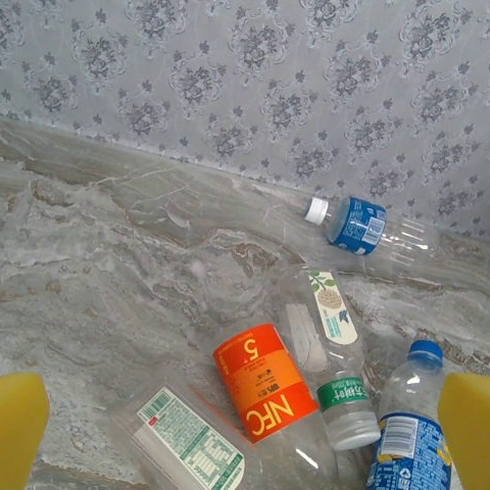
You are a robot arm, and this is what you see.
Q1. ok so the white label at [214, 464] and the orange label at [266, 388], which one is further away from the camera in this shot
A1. orange label

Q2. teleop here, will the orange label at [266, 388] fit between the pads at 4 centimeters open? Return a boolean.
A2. False

